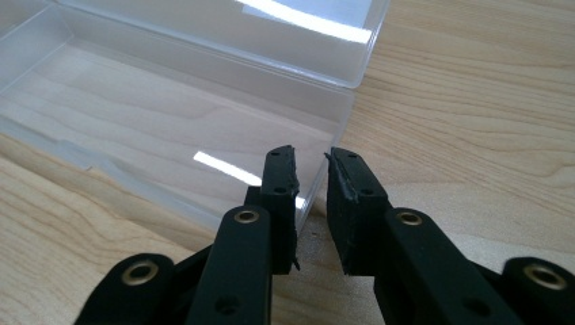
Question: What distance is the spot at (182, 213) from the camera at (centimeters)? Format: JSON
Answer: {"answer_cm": 11.7}

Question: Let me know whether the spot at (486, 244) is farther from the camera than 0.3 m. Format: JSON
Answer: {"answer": false}

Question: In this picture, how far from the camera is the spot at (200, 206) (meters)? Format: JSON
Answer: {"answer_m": 0.118}

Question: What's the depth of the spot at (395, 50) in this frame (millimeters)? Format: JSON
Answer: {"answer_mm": 165}

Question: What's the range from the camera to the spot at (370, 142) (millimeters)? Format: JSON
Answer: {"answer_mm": 133}

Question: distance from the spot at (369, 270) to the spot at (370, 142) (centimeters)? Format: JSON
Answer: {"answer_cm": 6.9}

